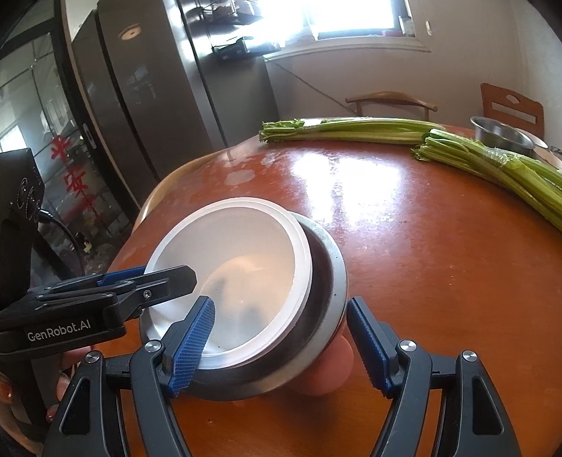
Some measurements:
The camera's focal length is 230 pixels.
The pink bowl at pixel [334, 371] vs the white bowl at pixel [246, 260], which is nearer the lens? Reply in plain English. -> Should be the pink bowl.
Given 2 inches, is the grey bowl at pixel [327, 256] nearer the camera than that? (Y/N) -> N
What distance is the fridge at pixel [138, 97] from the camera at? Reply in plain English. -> Approximately 29.5 inches.
